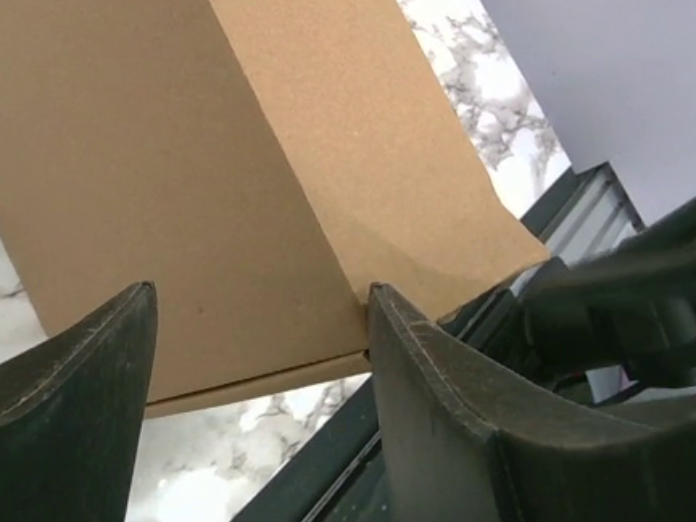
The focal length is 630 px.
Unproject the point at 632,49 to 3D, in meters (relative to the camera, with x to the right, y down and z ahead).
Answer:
(0.298, -0.224, 0.678)

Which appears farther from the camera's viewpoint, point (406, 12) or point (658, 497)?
point (406, 12)

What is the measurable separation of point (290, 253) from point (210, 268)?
0.110ft

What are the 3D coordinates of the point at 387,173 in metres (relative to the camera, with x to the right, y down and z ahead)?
(0.010, -0.023, 0.163)

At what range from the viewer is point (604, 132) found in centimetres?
73.8

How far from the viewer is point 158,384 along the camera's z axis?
0.229m

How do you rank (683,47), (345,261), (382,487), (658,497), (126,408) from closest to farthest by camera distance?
(658,497) < (126,408) < (345,261) < (382,487) < (683,47)

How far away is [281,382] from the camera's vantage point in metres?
0.183

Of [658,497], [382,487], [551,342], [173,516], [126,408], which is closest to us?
[658,497]

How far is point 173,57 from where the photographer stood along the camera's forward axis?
15.6 cm

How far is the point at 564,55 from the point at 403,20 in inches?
23.76

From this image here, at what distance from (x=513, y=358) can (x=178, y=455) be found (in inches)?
11.79

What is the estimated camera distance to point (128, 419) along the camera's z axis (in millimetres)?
122

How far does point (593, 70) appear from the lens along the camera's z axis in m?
0.707

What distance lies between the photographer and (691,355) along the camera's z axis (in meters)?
0.431

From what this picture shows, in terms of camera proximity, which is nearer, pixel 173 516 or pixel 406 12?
pixel 173 516

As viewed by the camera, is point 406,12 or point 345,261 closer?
point 345,261

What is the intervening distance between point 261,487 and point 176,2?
0.256 metres

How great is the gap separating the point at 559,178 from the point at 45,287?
0.566 meters

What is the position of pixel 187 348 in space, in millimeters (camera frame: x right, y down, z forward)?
(-52, 29, 203)

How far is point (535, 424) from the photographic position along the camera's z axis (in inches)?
2.89

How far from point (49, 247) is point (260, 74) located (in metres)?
0.139

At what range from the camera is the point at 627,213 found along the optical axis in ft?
2.562
